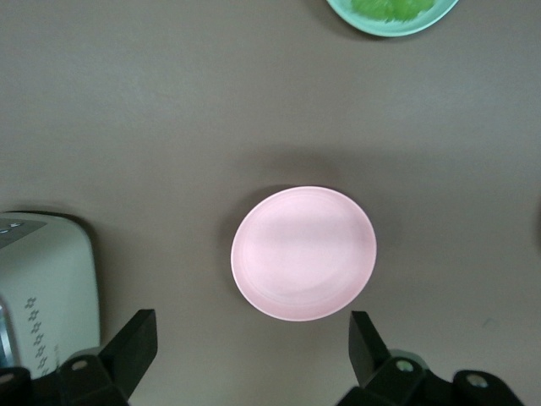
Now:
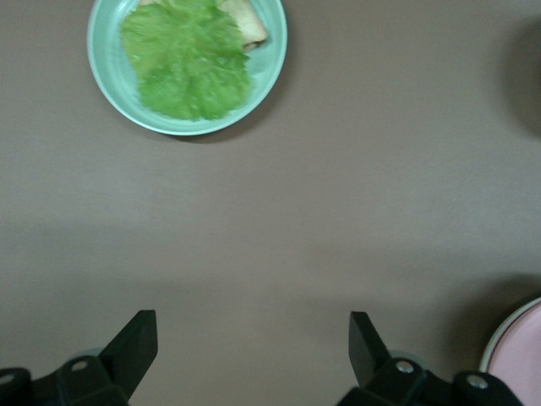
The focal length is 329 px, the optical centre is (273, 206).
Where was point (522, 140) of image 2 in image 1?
out of view
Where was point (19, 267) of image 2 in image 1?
[235, 153]
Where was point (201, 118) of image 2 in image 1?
[393, 20]
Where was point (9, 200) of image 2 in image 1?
[222, 95]
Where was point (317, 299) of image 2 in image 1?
[461, 165]
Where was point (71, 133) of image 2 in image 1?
[274, 31]
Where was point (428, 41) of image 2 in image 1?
out of view
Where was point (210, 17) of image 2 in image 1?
out of view
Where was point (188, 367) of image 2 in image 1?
[368, 219]
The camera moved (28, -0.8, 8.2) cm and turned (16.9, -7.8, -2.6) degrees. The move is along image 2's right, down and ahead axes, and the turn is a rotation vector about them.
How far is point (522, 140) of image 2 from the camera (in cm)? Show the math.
Same point in image 1: out of view, so can't triangulate
Depth by eye ~ 32.9 cm
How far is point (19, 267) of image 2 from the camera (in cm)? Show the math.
Same point in image 1: (235, 153)
Lens distortion: small
With the camera's turn undone = (235, 153) rotated by (-16.9, 7.8, 2.6) degrees = (281, 250)
Parallax in x = 281 - 19 = 262 px
Pixels from centre = 281 - 273 = 8 px
Depth = (focal length * move right - pixels from centre * move ahead) / parallax = (329 * 28 - 8 * 8.2) / 262 = (9212 - 65.6) / 262 = 9146.4 / 262 = 34.9 cm
